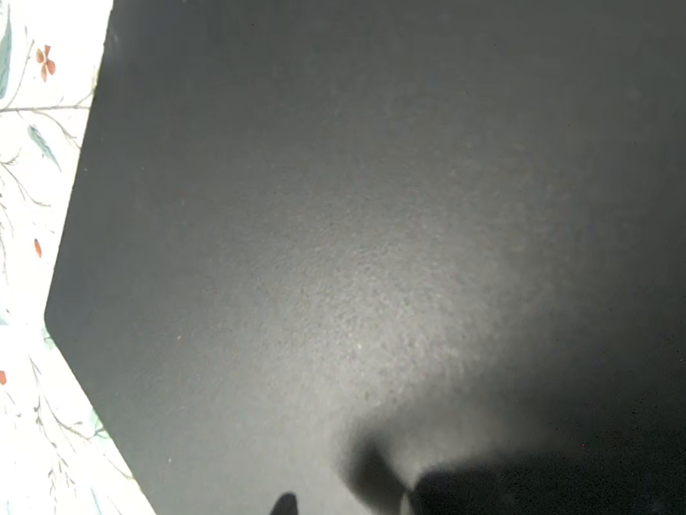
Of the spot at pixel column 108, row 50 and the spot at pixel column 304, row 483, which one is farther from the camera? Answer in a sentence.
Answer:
The spot at pixel column 108, row 50 is the farther one.
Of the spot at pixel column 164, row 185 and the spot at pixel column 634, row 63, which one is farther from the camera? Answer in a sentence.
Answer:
The spot at pixel column 164, row 185 is the farther one.
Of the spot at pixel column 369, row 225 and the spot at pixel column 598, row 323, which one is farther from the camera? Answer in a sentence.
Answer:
The spot at pixel column 369, row 225 is the farther one.
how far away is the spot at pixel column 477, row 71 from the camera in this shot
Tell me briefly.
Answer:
8 centimeters from the camera.
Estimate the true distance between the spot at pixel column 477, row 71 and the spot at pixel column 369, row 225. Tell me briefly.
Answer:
approx 3 centimeters
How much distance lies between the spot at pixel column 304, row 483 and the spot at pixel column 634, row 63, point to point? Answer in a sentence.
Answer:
They're about 11 centimeters apart.
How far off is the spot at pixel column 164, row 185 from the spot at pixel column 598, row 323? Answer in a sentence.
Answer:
That's roughly 11 centimeters.
